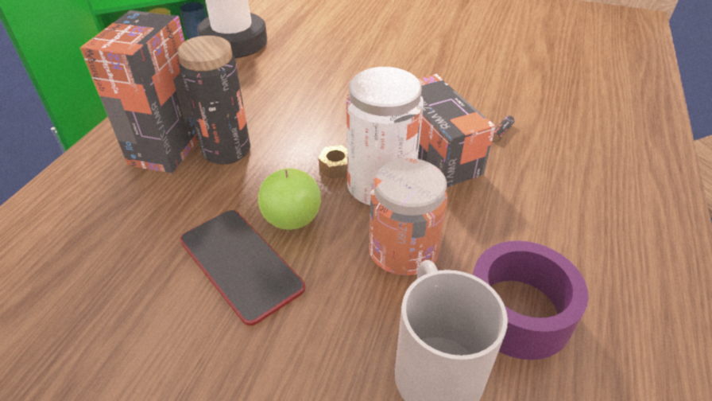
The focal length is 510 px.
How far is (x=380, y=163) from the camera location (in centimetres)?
55.6

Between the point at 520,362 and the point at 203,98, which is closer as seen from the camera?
the point at 520,362

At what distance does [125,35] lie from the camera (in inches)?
22.37

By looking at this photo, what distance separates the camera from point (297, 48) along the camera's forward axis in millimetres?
891

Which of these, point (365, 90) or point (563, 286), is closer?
point (563, 286)

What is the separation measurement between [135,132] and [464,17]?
656 millimetres

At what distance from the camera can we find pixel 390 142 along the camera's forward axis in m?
0.54

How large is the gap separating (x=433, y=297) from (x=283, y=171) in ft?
0.73

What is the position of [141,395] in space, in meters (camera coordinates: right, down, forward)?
(-0.185, 0.169, 0.442)

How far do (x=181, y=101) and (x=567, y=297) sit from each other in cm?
49.7

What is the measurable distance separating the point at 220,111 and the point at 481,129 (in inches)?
12.05

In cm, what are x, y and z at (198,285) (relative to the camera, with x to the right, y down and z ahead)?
(-16.2, 8.7, 52.7)

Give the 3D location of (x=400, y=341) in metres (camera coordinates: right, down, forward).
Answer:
(0.035, 0.112, 0.407)

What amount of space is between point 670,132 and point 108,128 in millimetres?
790

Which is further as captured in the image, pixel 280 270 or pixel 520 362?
pixel 280 270

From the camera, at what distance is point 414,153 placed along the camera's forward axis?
56.9 centimetres

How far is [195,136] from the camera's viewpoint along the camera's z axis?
0.69m

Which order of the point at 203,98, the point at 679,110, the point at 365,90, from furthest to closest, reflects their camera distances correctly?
the point at 679,110 → the point at 203,98 → the point at 365,90

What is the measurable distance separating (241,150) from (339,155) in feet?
0.42

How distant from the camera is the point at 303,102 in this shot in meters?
0.77

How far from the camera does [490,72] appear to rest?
83.2 centimetres

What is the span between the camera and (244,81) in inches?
31.97

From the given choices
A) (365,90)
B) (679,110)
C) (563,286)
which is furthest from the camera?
(679,110)
